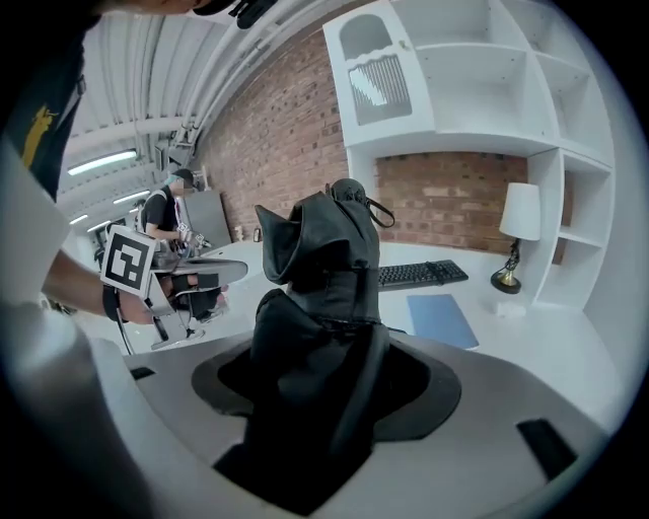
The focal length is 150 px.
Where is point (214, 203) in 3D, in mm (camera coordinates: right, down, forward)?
(-1524, -734, 1815)

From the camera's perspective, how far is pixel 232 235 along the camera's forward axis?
2.07 meters

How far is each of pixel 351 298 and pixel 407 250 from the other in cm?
72.8

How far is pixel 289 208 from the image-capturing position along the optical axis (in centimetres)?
120.5

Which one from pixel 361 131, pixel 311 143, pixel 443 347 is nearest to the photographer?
pixel 443 347

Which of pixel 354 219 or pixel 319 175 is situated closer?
pixel 354 219

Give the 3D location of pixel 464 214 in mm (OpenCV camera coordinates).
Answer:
(645, -190, 545)

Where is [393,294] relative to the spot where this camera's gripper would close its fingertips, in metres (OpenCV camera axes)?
(0.247, 0.079, 0.386)

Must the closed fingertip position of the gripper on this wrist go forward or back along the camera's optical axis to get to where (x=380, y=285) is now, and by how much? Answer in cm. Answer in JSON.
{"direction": "forward", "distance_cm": 41.2}

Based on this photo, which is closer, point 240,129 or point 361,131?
point 361,131

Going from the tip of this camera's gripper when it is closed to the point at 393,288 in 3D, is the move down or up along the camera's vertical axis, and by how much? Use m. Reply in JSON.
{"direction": "down", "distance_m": 0.063}

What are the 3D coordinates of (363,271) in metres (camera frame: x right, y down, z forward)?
(0.025, 0.010, 0.095)

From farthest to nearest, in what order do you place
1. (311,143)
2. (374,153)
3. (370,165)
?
1. (311,143)
2. (370,165)
3. (374,153)

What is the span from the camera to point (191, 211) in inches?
62.01

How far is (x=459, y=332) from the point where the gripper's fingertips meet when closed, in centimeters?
40.6

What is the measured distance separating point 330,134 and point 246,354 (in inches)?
41.72

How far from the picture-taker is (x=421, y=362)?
0.06m

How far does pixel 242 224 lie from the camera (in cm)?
181.7

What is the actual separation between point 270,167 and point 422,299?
4.563 feet

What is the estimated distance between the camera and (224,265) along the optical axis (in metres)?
0.18

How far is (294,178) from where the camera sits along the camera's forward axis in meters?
1.06

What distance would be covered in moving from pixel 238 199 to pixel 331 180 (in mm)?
1340

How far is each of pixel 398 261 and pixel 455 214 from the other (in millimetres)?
361

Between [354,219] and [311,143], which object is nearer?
[354,219]

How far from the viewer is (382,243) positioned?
0.77 meters

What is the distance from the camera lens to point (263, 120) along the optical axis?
1.01 metres

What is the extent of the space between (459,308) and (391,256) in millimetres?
431
